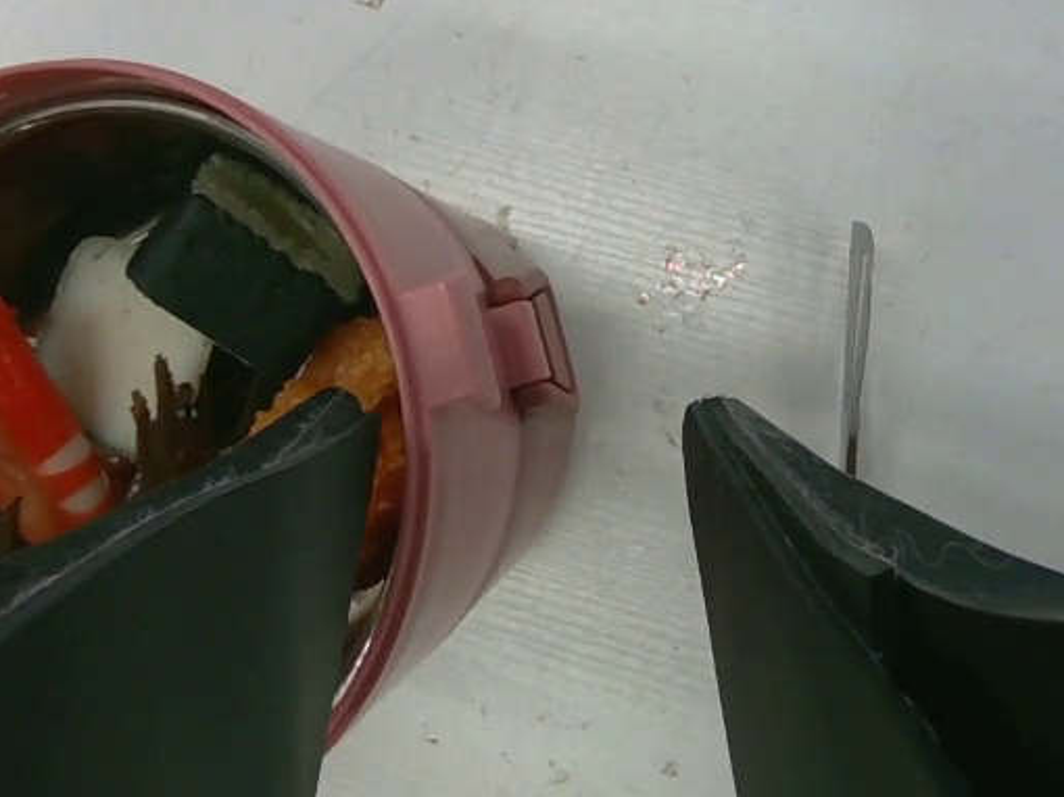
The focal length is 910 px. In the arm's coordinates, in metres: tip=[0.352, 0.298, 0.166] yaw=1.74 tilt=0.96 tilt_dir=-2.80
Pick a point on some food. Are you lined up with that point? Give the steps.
Food: at (36, 464)
Where the gripper would land if lowered straight down: (643, 381)
Gap right in the image ≈ -0.109 m
Gap up in the image ≈ -0.014 m
Image right, in the arm's axes = (cos(yaw), sin(yaw)) = (cos(1.74), sin(1.74)) = (-0.168, 0.986)
Image up, in the arm's axes = (-sin(yaw), cos(yaw)) = (-0.986, -0.168)
Move = gap right * image right + gap up * image up = -0.109 * (-0.168, 0.986) + (-0.014) * (-0.986, -0.168) = (0.032, -0.105) m
Target = tip + move = (0.352, 0.298) + (0.032, -0.105) = (0.384, 0.193) m
Length of the move = sqrt(0.032^2 + (-0.105)^2) = 0.110 m
Lined up (within 0.02 m)? 0.110 >= 0.02, so no
